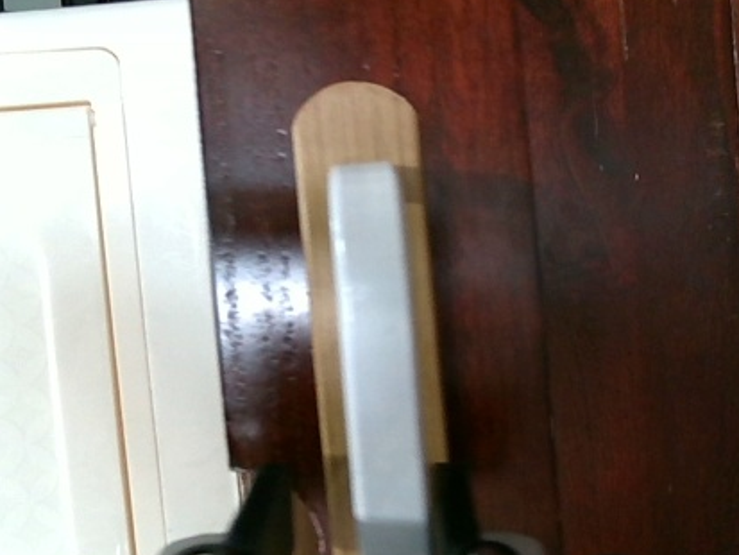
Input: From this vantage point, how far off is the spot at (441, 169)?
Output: Roughly 152 millimeters
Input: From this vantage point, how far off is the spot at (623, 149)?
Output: Roughly 234 millimeters
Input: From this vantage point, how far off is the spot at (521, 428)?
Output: Roughly 163 millimeters
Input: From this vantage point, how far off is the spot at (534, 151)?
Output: Roughly 236 millimeters
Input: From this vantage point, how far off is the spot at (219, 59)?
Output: Roughly 150 millimeters
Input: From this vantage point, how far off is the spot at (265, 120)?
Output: Roughly 150 millimeters
